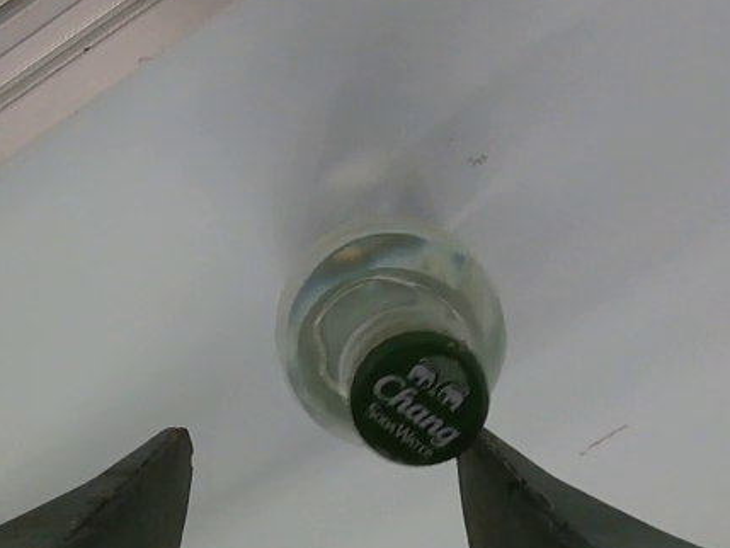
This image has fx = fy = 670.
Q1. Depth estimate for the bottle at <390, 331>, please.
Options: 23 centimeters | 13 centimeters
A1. 13 centimeters

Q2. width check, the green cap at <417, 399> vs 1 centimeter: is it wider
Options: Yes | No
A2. Yes

